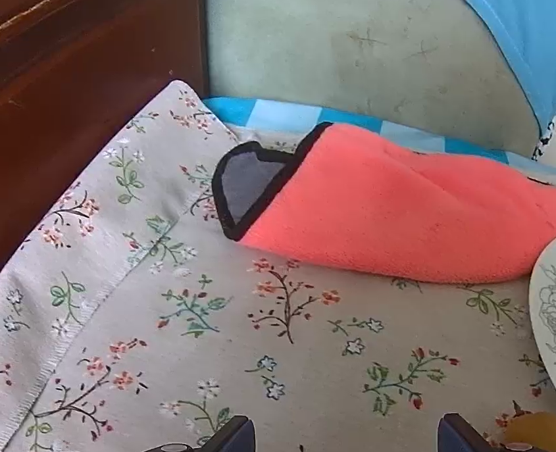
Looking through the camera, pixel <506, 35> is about 33.4 cm away.
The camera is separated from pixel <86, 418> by 21.9 cm.
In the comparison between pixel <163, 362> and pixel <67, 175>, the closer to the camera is pixel <163, 362>.
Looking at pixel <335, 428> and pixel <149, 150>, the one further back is pixel <149, 150>.
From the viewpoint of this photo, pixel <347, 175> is 30.0 cm away.
